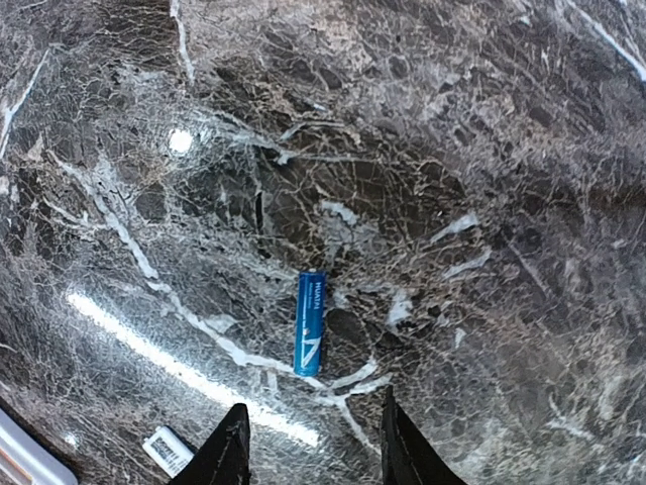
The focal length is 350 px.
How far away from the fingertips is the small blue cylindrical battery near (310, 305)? Around 1.8 inches, I'd say.
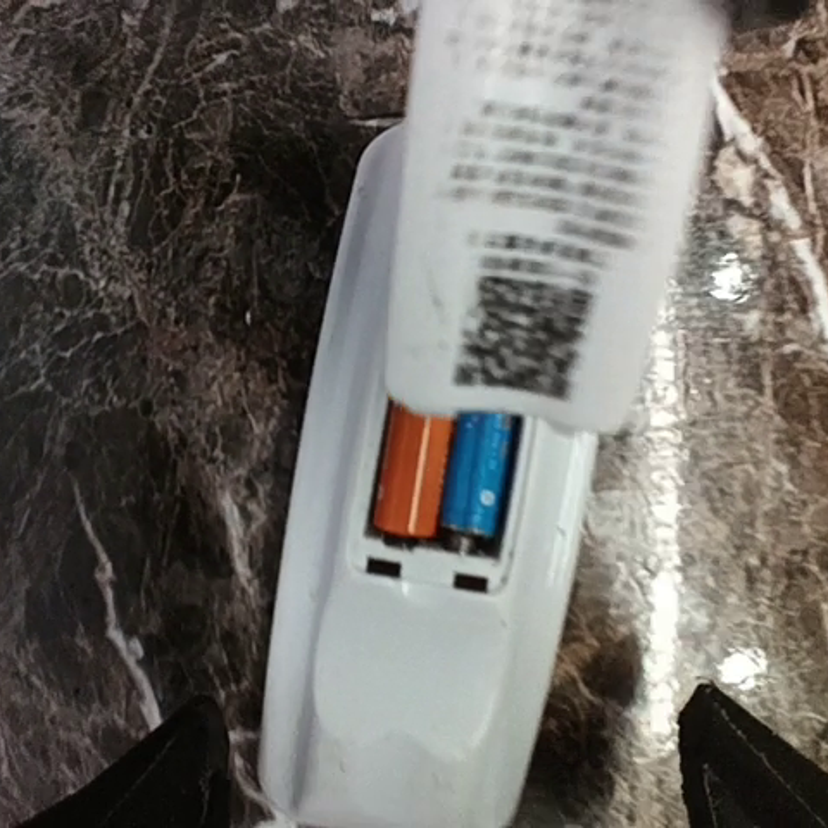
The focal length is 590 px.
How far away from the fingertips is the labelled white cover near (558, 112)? Around 3.7 inches, I'd say.
